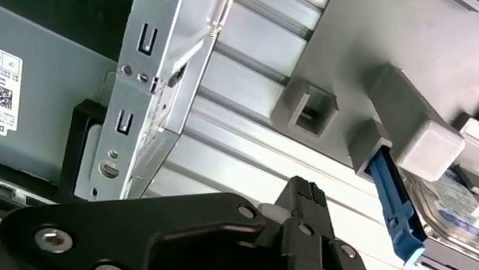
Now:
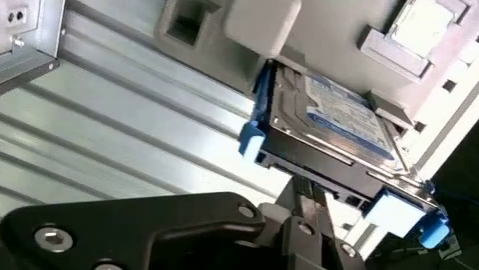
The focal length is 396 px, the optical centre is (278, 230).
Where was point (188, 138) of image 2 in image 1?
hidden
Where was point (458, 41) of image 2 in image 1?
out of view
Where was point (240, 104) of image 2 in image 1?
[338, 172]
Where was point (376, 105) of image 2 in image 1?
[471, 183]
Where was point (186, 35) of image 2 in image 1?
[308, 123]
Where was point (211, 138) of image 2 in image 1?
hidden
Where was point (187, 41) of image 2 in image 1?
[311, 130]
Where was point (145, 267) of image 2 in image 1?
on the gripper
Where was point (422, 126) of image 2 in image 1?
out of view
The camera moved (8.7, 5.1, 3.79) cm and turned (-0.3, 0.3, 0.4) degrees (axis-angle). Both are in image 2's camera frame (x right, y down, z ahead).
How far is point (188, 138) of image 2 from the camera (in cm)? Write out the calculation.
Same point in image 1: hidden, so can't triangulate
Estimated depth ≈ 35.7 cm
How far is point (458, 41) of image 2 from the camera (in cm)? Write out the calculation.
Same point in image 1: out of view, so can't triangulate
Estimated depth ≈ 29.6 cm
